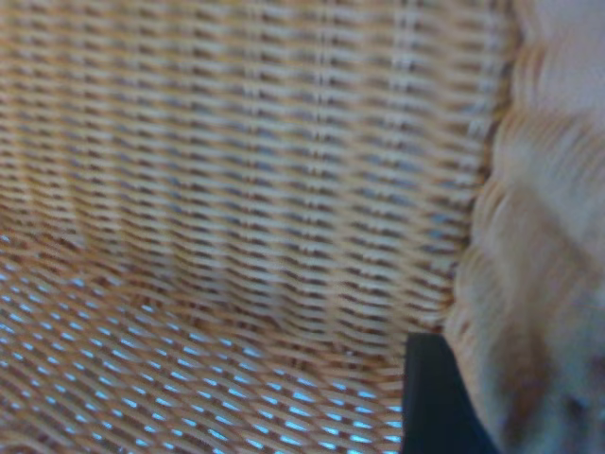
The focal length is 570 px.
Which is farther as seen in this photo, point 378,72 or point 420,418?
point 378,72

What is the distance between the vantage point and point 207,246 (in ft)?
0.785

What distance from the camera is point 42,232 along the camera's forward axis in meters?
0.279

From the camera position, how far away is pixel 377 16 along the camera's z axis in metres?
0.177

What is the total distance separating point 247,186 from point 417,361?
0.408 ft

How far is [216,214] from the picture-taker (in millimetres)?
231

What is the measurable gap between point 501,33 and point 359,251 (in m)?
0.085

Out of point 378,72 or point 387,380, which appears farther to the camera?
point 387,380

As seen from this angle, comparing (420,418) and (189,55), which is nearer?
(420,418)

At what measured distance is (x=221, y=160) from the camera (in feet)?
0.726

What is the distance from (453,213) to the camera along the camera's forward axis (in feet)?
0.619

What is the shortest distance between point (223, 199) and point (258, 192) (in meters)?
0.016

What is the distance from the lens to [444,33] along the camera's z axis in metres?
0.170

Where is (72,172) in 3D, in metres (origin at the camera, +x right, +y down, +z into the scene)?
(-0.100, -0.026, 0.256)

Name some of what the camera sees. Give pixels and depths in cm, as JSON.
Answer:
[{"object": "inner weave", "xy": [247, 188], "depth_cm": 22.1}]

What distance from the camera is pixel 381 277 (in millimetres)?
209

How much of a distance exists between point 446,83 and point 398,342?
9.6 centimetres

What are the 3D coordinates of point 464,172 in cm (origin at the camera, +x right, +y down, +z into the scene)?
(5.3, -1.9, 18.2)
